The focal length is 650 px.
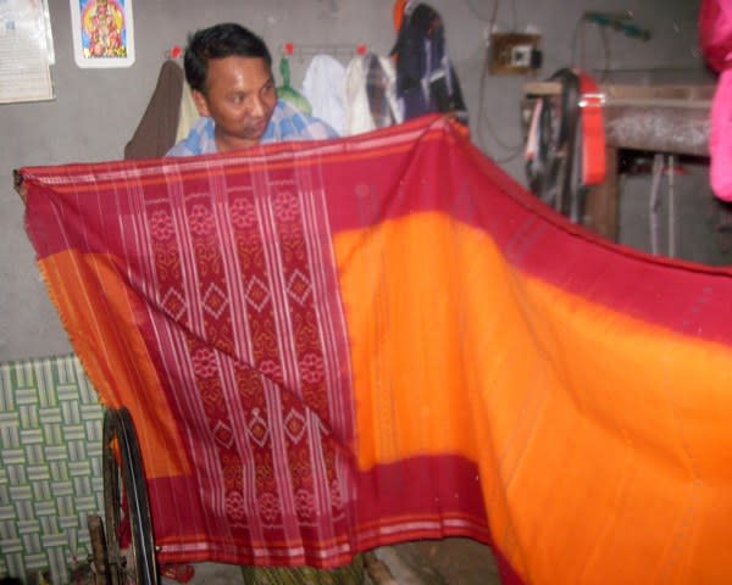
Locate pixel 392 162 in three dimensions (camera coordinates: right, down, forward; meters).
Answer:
(0.07, -0.36, 1.80)

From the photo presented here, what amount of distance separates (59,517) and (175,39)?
1.96 meters

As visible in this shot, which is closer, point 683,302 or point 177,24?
point 683,302

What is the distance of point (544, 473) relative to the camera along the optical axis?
1462 mm

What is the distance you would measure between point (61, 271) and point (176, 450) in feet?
2.06

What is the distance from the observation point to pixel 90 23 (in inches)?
93.0

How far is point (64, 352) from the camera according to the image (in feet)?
8.53

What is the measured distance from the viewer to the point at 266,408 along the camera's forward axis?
1919 mm

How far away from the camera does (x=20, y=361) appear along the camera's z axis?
254 centimetres

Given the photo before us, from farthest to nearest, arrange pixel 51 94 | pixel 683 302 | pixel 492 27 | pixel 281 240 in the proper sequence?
pixel 492 27 → pixel 51 94 → pixel 281 240 → pixel 683 302

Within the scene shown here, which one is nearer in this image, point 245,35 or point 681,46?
point 245,35

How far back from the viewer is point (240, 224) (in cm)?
184

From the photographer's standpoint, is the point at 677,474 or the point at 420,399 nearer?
the point at 677,474

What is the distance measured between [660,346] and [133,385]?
1.43 meters

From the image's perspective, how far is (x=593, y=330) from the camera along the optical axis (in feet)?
4.21

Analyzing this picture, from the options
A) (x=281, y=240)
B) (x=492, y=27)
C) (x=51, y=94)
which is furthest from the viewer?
(x=492, y=27)

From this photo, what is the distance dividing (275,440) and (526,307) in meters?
0.87

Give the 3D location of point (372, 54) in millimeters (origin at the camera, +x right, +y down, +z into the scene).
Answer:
(27, -969, 2641)

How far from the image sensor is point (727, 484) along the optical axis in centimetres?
106

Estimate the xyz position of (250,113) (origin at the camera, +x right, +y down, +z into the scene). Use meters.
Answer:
(-0.43, -0.67, 2.44)

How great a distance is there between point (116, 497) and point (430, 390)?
0.96 meters

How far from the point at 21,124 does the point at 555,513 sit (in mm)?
2228

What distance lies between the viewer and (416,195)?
180 cm
